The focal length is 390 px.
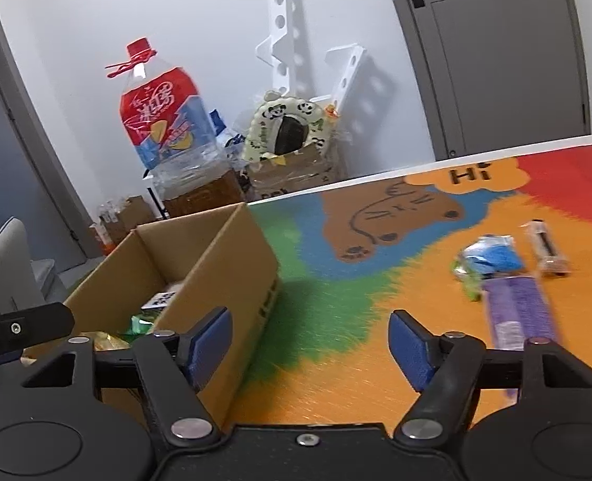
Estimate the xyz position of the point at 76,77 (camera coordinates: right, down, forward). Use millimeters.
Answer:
(-1474, -1067, 2160)

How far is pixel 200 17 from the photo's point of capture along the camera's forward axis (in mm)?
1771

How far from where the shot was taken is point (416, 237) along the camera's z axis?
39.3cm

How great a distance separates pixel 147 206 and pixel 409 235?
252.7 cm

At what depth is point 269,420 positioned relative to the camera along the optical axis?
0.27 metres

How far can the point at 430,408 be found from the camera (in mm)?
65

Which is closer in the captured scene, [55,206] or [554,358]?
[554,358]

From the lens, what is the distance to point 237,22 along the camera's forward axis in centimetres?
175.3

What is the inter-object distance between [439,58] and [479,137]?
0.45 meters

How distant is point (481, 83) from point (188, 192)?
1.67m

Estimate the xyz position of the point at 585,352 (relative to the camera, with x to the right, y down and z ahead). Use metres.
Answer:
(0.196, 0.079, 0.206)

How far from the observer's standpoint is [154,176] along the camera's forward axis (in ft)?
1.61

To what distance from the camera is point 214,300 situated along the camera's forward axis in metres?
0.28

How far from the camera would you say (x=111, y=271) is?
37.8 centimetres

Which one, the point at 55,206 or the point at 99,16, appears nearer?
the point at 99,16

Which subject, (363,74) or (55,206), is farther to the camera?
(55,206)

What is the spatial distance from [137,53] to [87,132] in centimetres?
238.4

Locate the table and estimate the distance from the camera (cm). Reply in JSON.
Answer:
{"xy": [349, 364], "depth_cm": 28.9}

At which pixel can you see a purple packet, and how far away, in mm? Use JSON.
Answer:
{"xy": [520, 311], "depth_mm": 229}
